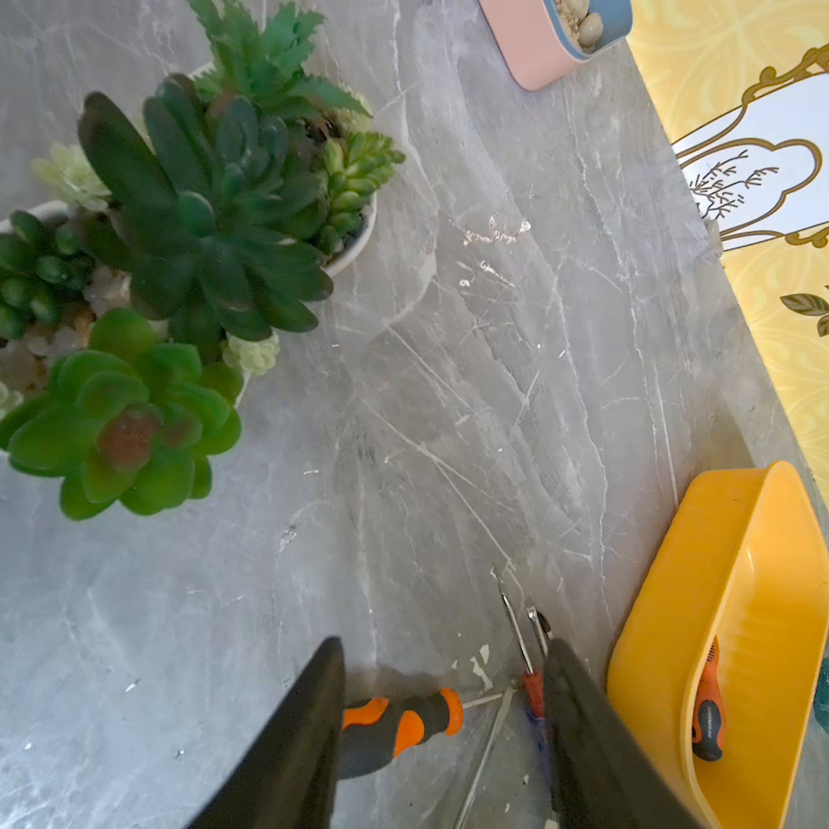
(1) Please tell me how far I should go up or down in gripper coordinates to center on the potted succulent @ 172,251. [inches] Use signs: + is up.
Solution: 2.6
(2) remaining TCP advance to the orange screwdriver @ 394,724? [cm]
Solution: 6.2
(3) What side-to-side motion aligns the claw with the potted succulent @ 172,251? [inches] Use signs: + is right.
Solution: -2.9
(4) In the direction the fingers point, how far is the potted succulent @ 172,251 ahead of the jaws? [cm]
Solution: 6.8
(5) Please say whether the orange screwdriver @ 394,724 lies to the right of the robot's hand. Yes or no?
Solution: no
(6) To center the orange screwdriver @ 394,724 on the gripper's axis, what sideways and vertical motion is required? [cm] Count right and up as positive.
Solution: -1.9, -12.7
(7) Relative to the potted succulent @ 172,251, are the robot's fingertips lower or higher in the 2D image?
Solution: lower
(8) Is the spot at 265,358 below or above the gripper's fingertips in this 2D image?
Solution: above
